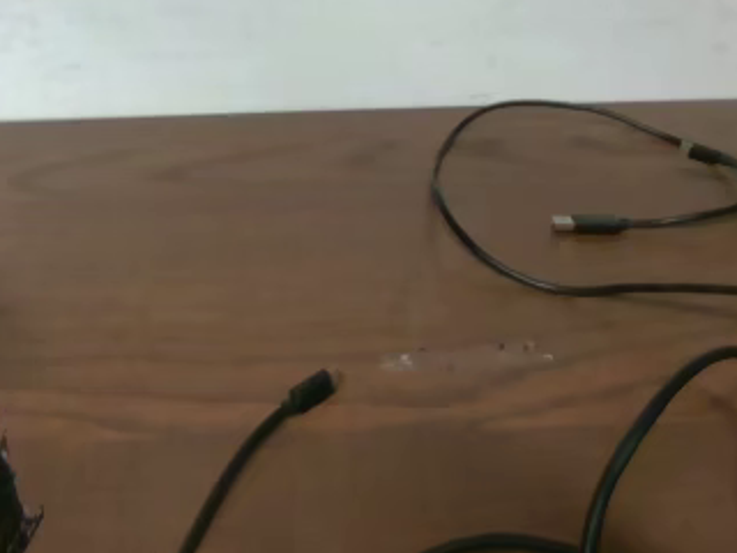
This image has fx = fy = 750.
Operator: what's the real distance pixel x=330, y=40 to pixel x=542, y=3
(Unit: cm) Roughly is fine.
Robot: 17 centimeters
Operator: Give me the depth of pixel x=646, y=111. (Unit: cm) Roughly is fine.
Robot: 59 centimeters
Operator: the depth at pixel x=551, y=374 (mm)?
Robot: 349 millimeters
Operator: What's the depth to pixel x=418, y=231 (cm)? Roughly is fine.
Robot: 45 centimeters
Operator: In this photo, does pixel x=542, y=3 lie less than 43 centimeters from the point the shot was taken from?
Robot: No
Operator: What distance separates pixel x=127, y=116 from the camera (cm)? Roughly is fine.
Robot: 60 centimeters
